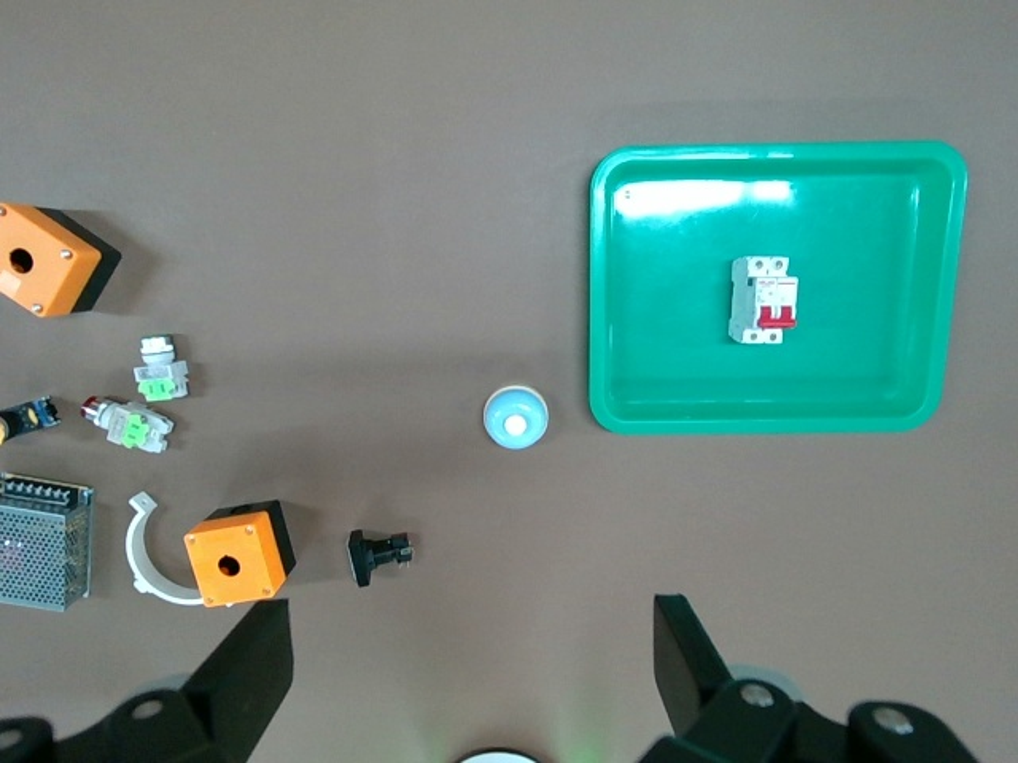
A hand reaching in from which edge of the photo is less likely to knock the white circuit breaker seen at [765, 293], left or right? Left.
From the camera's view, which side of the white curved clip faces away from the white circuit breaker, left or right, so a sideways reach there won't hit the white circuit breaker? Left.
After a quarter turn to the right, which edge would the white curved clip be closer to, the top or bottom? Top.
